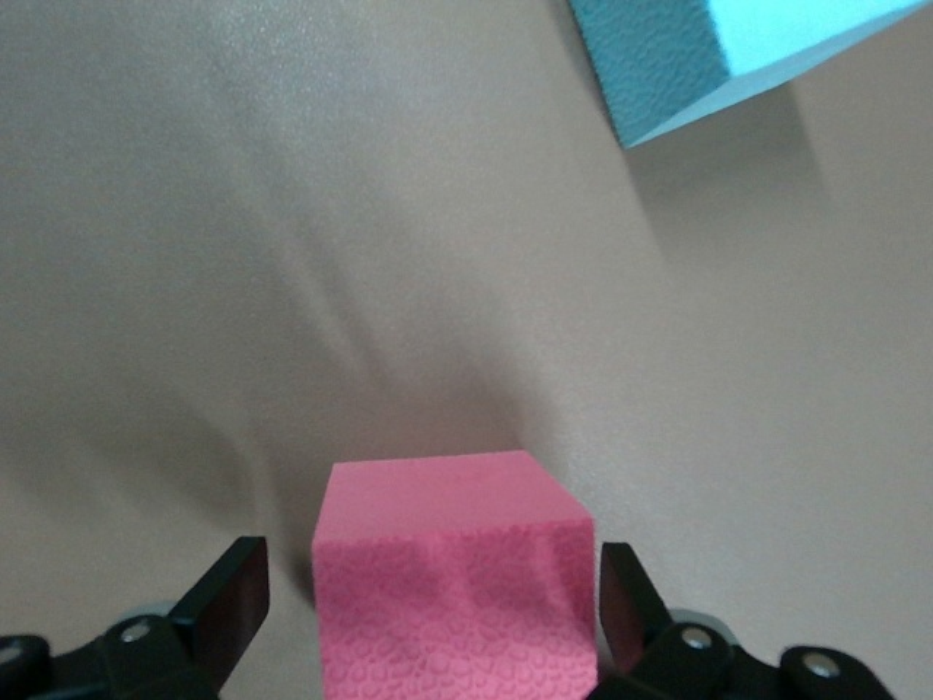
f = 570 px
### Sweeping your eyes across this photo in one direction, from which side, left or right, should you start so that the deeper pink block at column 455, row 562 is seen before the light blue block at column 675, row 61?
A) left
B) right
A

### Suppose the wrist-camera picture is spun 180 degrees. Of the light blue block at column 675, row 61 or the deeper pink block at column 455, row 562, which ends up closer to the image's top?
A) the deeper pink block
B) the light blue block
A

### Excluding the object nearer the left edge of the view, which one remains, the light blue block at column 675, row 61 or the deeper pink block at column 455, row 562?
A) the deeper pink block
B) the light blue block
B

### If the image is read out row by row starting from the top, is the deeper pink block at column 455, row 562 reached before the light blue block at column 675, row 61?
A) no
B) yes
A

